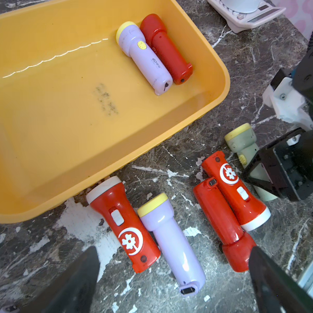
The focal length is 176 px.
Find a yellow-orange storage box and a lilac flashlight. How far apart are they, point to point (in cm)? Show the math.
Yellow-orange storage box: pixel (223, 81), depth ≈ 26.9 cm
Lilac flashlight: pixel (172, 244), depth ≈ 22.7 cm
Difference across the image ≈ 22.8 cm
Depth difference = 26.9 − 22.7 = 4.2 cm
Total distance = √(difference across the image² + depth difference²) = √(22.8² + 4.2²) = 23.2 cm
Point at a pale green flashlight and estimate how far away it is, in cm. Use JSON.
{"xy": [241, 141], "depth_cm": 28.8}
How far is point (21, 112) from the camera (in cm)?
26.6
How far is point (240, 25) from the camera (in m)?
0.38
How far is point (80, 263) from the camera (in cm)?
7.7
